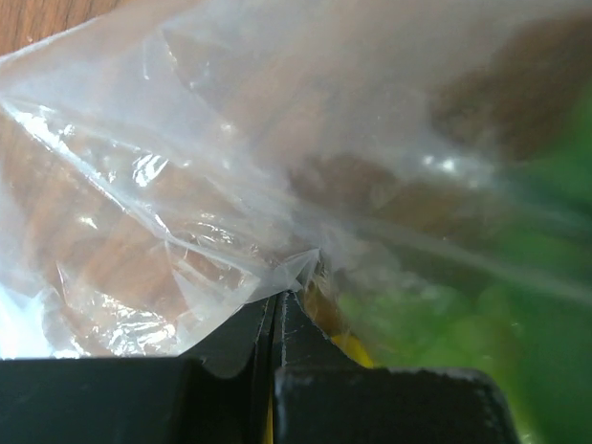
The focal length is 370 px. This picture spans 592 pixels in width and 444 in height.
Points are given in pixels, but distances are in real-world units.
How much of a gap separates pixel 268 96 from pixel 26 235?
156 mm

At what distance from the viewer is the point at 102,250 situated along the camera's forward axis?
0.572 feet

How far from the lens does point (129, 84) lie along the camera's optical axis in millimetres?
110

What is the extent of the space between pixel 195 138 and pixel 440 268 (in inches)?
3.47

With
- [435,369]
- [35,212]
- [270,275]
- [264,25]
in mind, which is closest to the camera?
[435,369]

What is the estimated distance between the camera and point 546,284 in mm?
107

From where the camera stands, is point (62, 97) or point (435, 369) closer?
point (435, 369)

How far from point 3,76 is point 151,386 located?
13.4 centimetres

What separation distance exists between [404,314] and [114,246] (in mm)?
129

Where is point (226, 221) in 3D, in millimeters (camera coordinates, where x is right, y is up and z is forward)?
(-26, 0, 139)

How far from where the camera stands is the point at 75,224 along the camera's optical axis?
0.548 feet

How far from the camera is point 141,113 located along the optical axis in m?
0.116

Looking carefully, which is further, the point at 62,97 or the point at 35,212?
the point at 35,212

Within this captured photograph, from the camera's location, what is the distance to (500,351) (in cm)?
12.3

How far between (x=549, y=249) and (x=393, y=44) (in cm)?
7.1

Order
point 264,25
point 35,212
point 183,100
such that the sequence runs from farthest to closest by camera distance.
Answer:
point 35,212, point 183,100, point 264,25

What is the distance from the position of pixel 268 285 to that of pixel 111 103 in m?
0.078

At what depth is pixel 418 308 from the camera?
0.129m

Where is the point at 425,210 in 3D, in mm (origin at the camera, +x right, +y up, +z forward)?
(38, 4, 110)

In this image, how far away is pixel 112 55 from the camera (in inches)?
4.10

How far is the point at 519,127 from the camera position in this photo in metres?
0.088

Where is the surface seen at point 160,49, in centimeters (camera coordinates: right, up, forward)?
(-3.6, 4.6, 9.9)
